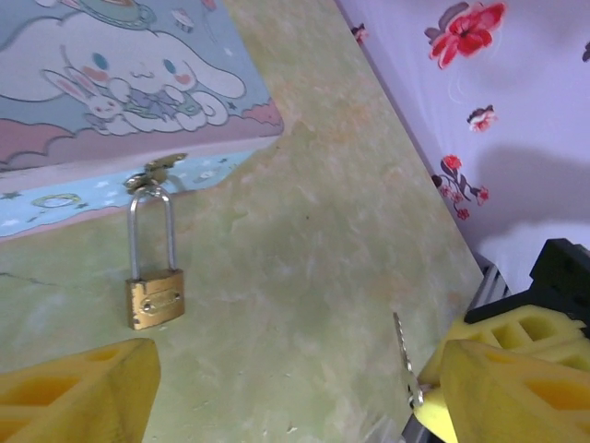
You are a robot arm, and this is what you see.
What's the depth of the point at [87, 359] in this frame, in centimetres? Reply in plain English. I'd say 7.7 cm.
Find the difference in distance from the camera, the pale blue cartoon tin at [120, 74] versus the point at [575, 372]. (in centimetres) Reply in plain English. 8.7 cm.
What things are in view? Cartoon box, padlock, key, tabletop, floral surface, yellow gripper fingers
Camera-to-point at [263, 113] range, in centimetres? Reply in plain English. Looks like 21.8 cm.
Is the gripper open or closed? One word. Open
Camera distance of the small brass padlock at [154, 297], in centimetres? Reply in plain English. Estimated at 18.6 cm.
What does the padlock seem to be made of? It seems to be made of metal, with a brass-coloured body and a silver shackle.
